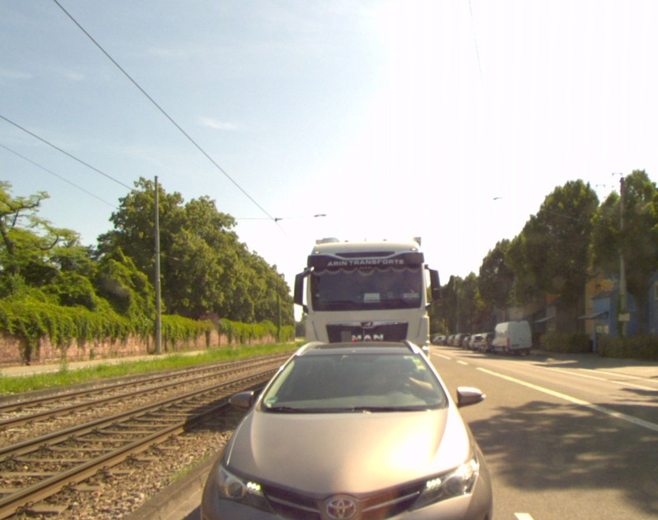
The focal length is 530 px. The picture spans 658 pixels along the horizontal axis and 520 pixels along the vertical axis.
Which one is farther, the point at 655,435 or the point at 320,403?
the point at 655,435

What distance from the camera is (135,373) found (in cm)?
1912

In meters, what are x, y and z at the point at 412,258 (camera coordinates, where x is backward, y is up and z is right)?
(-10.39, 0.00, 1.68)

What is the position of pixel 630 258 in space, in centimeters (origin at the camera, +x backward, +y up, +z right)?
(-2865, 8, 1720)

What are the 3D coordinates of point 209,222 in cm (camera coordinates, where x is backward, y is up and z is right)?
(-5543, 341, -1167)

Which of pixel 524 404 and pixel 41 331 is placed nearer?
pixel 524 404

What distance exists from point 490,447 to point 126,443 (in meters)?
5.68

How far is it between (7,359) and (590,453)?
21.7 m

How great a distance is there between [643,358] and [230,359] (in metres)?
23.7

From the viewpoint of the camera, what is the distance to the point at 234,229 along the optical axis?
6716cm

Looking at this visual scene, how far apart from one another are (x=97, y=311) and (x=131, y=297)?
2.88 meters

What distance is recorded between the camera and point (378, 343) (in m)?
9.88

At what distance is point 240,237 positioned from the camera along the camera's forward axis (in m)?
67.4

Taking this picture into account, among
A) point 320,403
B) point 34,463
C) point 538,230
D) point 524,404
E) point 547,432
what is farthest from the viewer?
point 538,230

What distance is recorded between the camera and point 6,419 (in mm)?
11180

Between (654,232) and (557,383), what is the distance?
17487 mm

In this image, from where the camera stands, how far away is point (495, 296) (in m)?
60.5

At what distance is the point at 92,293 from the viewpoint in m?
28.3

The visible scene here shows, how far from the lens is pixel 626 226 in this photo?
30071 mm

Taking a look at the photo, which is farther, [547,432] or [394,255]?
[394,255]

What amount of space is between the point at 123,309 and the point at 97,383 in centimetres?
1590

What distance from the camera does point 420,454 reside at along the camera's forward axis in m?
2.96

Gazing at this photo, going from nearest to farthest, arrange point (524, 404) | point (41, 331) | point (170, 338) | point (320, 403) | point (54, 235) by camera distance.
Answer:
point (320, 403) < point (524, 404) < point (41, 331) < point (170, 338) < point (54, 235)
